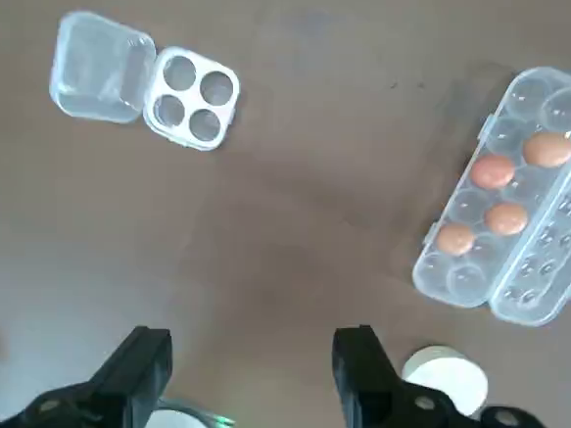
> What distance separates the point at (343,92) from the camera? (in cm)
47.1 cm
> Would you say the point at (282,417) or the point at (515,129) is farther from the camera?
the point at (282,417)
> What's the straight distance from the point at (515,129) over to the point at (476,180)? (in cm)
7.7 cm
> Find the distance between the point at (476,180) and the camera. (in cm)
46.2 cm
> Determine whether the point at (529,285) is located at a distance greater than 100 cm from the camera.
no
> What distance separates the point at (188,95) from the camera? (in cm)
45.0 cm
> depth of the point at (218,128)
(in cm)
46.8 cm
